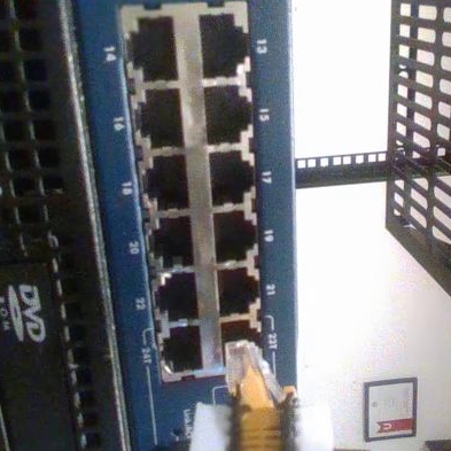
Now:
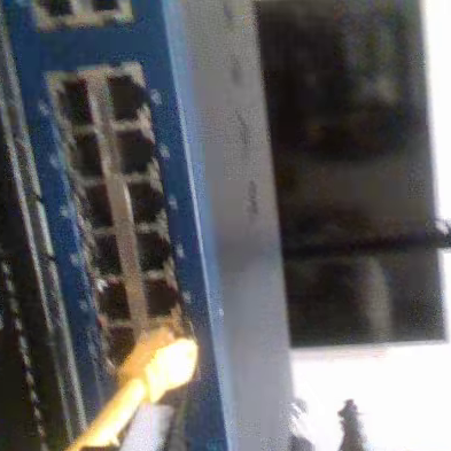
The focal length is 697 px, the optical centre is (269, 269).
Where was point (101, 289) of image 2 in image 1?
[164, 283]
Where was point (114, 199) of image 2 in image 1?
[192, 173]
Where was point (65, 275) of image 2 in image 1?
[120, 269]
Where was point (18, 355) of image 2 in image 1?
[65, 372]
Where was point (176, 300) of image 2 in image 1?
[256, 292]
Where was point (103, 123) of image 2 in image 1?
[189, 76]
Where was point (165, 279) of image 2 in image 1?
[246, 269]
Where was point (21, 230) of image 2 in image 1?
[82, 216]
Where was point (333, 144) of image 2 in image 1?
hidden
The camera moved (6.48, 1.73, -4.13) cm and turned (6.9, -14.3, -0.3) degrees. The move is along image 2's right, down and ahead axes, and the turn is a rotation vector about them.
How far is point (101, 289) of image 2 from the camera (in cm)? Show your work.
In image 1: (164, 283)
Lens distortion: small
Without the rotation = (164, 283) rotated by (-6.9, 14.3, 0.3) degrees = (339, 368)
Shift in x = 339 − 101 = 238 px
Pixels from centre = 339 − 269 = 70 px
Depth = (focal length × move right − pixels from centre × move ahead) ÷ shift = (697 × 6.48 − 70 × (-4.13)) ÷ 238 = (4516.56 − (-289.1)) ÷ 238 = 4805.66 ÷ 238 = 20.2 cm
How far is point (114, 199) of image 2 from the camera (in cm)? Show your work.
In image 1: (192, 173)
Lens distortion: small
Without the rotation = (192, 173) rotated by (-6.9, 14.3, 0.3) degrees = (367, 258)
Shift in x = 367 − 114 = 253 px
Pixels from centre = 367 − 269 = 98 px
Depth = (focal length × move right − pixels from centre × move ahead) ÷ shift = (697 × 6.48 − 98 × (-4.13)) ÷ 253 = (4516.56 − (-404.74)) ÷ 253 = 4921.3 ÷ 253 = 19.5 cm
